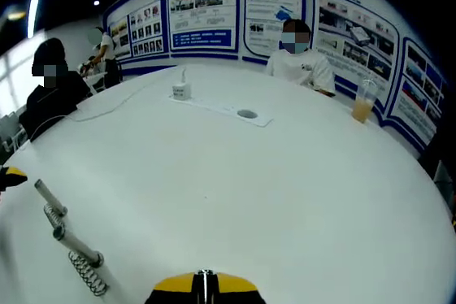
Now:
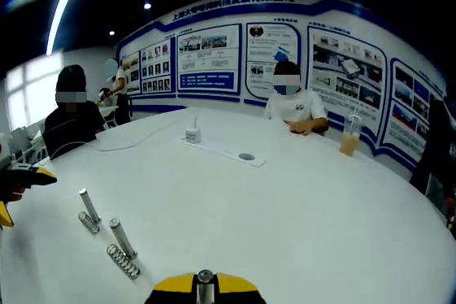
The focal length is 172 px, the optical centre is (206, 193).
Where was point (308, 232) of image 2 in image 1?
[328, 221]
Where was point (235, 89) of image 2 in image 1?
[232, 47]
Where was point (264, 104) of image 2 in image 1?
[265, 62]
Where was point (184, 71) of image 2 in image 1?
[177, 31]
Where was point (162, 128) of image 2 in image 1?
[148, 87]
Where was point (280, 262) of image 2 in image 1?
[294, 266]
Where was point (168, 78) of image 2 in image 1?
[160, 39]
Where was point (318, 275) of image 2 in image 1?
[337, 284]
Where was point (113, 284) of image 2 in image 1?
[82, 298]
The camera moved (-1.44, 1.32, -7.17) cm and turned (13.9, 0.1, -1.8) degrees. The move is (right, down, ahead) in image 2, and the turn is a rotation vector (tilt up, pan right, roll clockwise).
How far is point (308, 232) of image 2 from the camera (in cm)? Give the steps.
In image 1: (328, 221)
Lens distortion: too large to triangulate
Estimated depth ≈ 21.3 cm
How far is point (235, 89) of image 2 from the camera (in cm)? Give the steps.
In image 1: (232, 47)
Lens distortion: too large to triangulate
Estimated depth ≈ 194.1 cm
